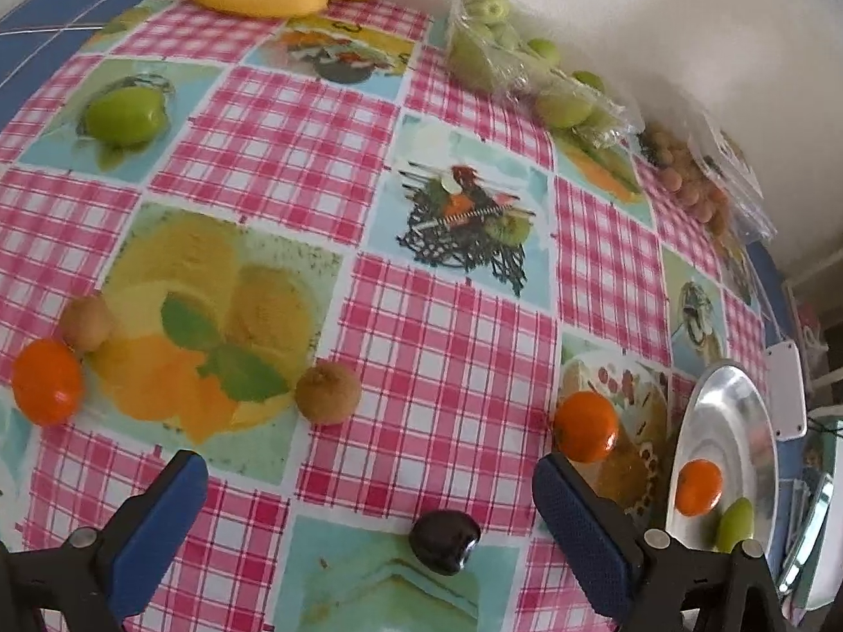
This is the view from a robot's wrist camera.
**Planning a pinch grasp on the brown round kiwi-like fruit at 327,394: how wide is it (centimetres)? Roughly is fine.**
3 cm

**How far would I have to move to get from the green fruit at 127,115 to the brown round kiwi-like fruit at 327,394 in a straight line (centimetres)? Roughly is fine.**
19 cm

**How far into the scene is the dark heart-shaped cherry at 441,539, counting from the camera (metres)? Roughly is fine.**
0.15 m

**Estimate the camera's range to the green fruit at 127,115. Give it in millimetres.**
165 mm

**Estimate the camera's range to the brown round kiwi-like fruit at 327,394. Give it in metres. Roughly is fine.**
0.15 m

